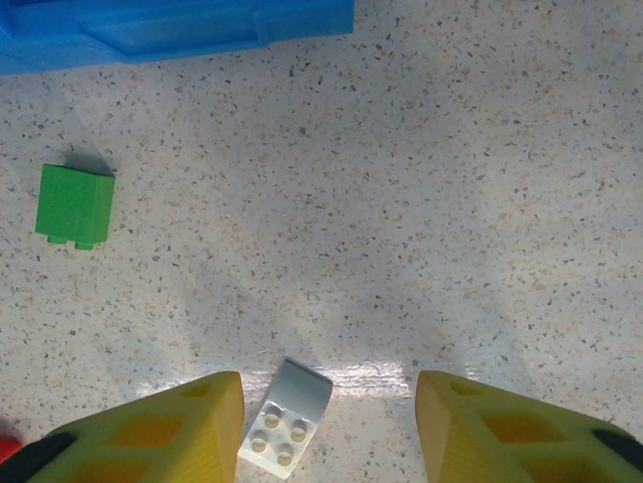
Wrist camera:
(1) Which side border of the image, left or right, has less space between it and the green lego at pixel column 74, row 200?
A) right
B) left
Solution: B
(2) If someone wants the gripper to touch the green lego at pixel column 74, row 200, which way, right or left, should they move it in the camera's view?
A) left
B) right
Solution: A
(3) Is the blue tray at pixel column 45, row 34's pixel x-coordinate less than half the image width?
A) no
B) yes
Solution: B
